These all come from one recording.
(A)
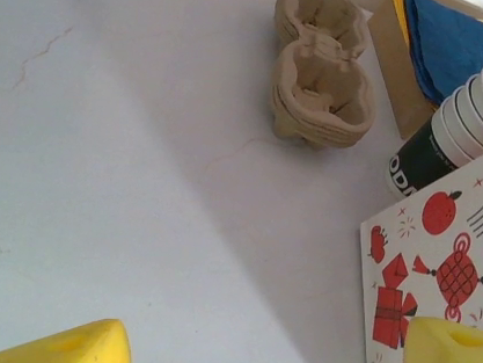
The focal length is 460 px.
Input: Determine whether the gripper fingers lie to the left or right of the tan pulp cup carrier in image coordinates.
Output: Left.
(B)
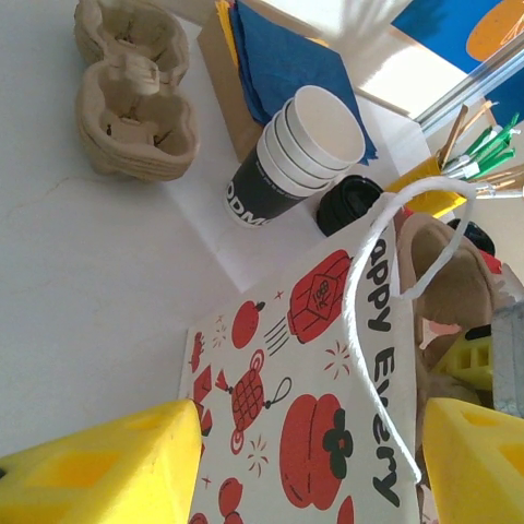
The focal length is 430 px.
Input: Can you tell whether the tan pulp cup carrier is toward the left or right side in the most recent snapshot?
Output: Left.
